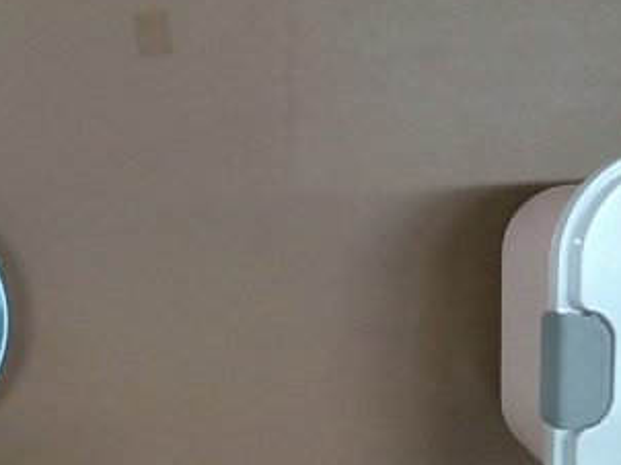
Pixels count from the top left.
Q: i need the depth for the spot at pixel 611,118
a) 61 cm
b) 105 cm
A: a)
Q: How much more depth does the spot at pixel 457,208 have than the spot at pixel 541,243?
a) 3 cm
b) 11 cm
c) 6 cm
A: b)
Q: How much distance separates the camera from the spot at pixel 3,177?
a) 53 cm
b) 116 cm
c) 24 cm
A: a)
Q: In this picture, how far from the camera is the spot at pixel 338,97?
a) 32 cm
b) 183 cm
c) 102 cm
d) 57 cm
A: d)
